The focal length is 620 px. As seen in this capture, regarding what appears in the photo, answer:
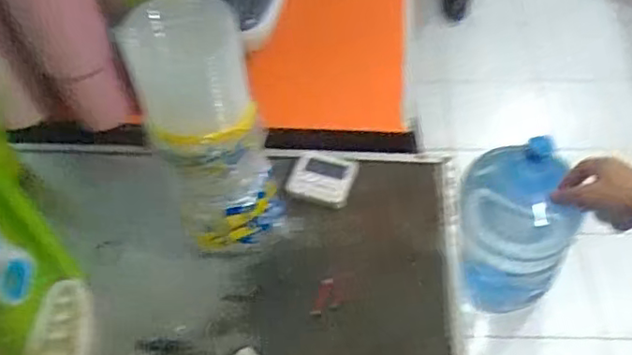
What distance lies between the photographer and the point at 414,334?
662 mm

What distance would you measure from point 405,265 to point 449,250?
5.5cm

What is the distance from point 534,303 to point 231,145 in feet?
3.930

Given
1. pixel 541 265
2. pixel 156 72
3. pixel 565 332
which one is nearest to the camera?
pixel 156 72

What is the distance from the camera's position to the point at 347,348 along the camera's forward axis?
65.4 cm

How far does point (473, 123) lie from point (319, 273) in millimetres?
1750

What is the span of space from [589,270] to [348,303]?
1071 mm

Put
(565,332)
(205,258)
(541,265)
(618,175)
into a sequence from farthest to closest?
(565,332), (541,265), (205,258), (618,175)

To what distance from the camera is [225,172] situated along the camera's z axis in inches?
22.69

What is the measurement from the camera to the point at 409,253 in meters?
0.716

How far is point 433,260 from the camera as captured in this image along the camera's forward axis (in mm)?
710

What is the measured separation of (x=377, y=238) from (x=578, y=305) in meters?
1.024

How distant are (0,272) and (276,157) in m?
0.355

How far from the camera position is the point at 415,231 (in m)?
0.732

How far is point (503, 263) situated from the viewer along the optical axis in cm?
131.6

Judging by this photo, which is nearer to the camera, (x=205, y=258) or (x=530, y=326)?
(x=205, y=258)

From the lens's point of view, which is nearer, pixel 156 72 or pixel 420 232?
pixel 156 72

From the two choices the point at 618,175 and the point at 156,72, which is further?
the point at 618,175

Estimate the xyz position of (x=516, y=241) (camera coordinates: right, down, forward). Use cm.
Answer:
(41.9, 13.3, 128.0)

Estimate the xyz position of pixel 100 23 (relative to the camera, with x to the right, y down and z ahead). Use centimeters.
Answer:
(-25.8, -18.5, 74.6)

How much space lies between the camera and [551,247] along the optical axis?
4.193 ft

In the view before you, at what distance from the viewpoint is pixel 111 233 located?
74.4cm

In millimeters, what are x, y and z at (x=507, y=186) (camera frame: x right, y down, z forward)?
(452, 22, 1444)
